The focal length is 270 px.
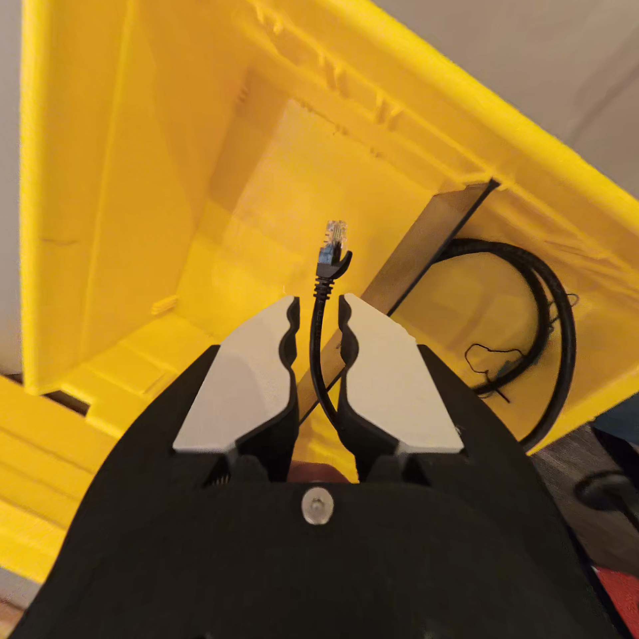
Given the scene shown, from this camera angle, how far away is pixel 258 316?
0.355 feet

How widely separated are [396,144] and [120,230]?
14.4 cm

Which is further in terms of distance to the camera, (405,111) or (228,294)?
(228,294)

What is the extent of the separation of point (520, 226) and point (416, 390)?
0.339 ft

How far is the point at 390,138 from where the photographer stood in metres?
0.123

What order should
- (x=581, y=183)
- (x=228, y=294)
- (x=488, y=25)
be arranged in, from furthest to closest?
1. (x=228, y=294)
2. (x=488, y=25)
3. (x=581, y=183)

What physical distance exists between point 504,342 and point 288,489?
0.682 feet

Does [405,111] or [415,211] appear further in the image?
[415,211]

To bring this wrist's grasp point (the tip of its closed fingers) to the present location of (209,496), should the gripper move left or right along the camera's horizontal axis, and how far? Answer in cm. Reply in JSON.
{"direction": "left", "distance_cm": 2.1}

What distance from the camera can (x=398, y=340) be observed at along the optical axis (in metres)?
0.095

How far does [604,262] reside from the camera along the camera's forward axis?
10.6cm

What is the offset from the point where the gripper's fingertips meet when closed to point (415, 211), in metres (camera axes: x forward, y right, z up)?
(0.027, 0.061, 0.058)

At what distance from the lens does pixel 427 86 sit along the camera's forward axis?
0.237 ft

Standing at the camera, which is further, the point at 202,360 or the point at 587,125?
the point at 587,125

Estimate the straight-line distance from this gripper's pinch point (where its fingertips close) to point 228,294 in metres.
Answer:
0.107

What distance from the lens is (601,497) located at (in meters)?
1.116

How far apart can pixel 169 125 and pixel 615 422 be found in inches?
16.28

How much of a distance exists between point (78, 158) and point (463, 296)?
216mm

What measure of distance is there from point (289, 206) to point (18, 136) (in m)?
0.204

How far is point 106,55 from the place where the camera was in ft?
0.289

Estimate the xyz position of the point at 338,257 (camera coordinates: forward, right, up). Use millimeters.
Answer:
(135, 10, 31)

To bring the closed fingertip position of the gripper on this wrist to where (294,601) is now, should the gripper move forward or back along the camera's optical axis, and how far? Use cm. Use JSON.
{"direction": "back", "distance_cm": 10.4}

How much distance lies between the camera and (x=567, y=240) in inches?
4.23

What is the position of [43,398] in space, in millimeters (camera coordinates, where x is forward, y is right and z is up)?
(332, -342, -97)

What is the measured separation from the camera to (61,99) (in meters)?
0.086

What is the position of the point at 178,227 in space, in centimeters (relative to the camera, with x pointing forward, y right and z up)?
(17.7, -9.3, 6.1)

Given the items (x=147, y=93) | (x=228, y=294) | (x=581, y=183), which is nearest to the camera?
(x=581, y=183)
